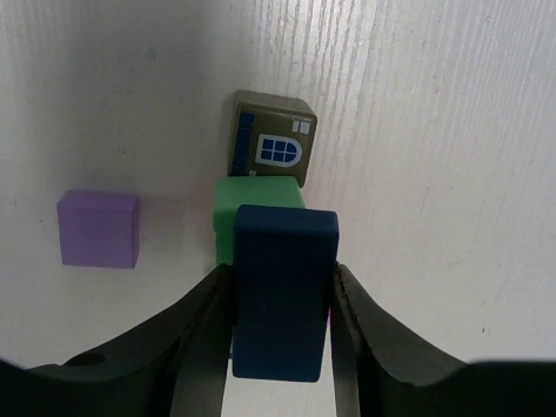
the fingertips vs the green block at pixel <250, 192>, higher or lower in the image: lower
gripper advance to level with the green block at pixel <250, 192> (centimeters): 3
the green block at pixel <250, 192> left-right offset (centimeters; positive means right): -1
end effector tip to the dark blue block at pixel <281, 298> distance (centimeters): 1
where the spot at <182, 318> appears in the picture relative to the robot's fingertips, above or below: below
